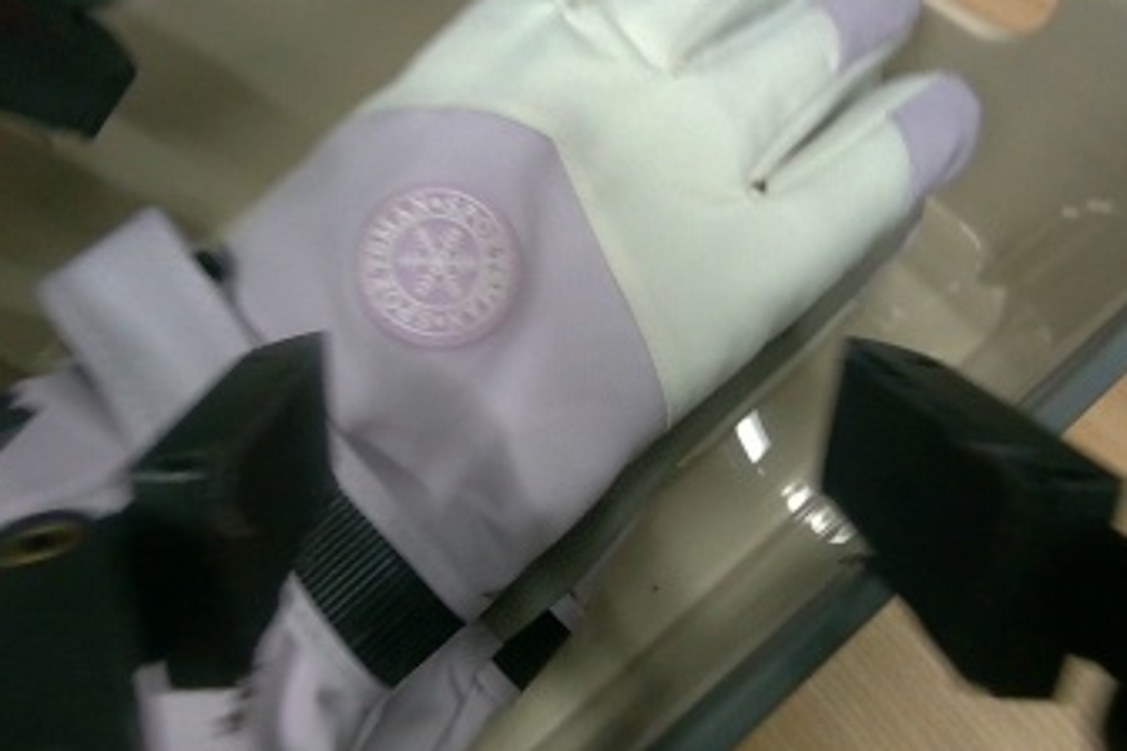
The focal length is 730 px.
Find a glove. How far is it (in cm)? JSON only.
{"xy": [501, 286], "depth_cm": 13.2}
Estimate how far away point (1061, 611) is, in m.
0.065
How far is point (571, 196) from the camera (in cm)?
13.6
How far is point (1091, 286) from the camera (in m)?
0.170
